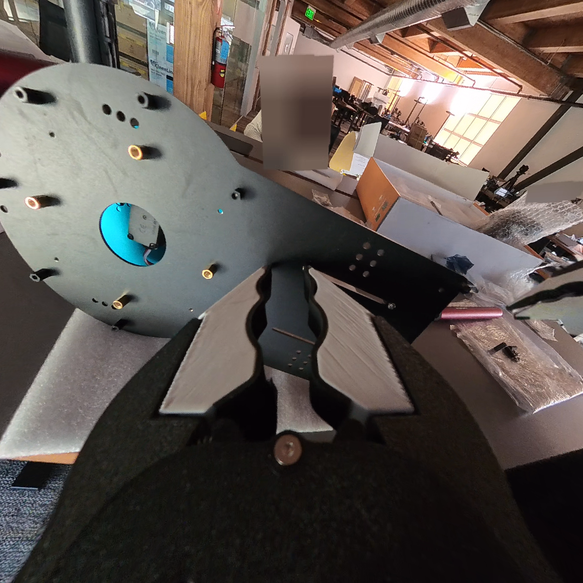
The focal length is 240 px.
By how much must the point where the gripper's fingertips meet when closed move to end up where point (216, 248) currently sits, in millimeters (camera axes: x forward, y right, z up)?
(5, -49, 13)

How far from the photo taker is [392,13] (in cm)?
434.2

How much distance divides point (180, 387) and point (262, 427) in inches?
4.91

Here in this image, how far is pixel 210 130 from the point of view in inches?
4.98

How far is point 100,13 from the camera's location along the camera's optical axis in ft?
0.990

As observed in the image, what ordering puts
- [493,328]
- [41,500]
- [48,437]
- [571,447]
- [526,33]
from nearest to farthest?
[48,437], [571,447], [493,328], [41,500], [526,33]

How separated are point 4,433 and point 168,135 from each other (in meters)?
0.181

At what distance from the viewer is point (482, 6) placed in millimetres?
3028

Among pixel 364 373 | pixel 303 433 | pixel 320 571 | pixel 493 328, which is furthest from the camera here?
pixel 493 328

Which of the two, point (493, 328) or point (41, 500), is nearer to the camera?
point (493, 328)

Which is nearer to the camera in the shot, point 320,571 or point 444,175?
point 320,571

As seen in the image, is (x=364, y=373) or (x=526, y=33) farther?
(x=526, y=33)

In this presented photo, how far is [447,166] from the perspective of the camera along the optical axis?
0.828m

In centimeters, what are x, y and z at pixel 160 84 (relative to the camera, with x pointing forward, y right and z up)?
(329.8, -176.7, 278.6)

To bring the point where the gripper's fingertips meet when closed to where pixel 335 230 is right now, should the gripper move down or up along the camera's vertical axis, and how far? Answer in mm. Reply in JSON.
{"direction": "up", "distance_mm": 23}

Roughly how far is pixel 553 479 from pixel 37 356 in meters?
0.366

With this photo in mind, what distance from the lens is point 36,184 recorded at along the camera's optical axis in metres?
0.143

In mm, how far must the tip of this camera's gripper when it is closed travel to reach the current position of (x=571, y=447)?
374

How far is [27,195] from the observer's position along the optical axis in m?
0.146

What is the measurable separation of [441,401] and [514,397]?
1.092 ft

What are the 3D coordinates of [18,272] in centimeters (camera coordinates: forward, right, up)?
(19.4, -21.7, 1.5)

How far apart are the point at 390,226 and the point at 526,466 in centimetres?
37.2

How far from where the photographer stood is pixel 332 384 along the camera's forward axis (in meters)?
0.069

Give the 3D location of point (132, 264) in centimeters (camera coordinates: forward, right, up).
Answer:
(16.9, -11.0, 1.9)

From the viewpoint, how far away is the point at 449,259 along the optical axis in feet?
1.558

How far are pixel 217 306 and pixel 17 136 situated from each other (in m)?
0.150

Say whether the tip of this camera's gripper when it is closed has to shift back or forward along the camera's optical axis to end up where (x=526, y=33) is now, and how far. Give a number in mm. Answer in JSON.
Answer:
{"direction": "forward", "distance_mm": 4505}
